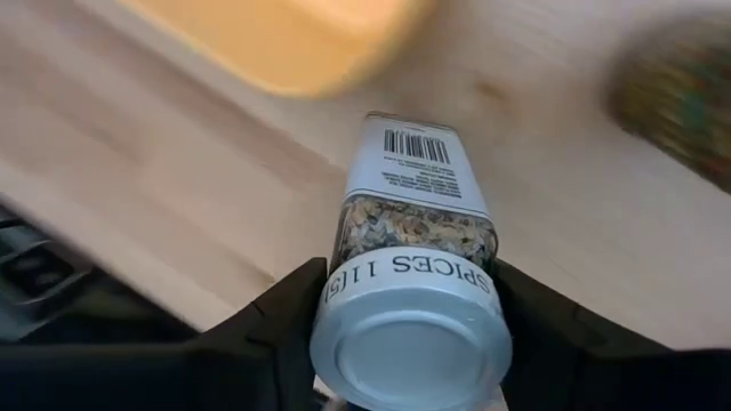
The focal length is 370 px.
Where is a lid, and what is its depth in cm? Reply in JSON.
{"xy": [409, 348], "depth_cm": 7.7}
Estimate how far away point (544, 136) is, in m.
0.164
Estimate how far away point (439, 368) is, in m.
0.079
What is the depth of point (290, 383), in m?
0.067
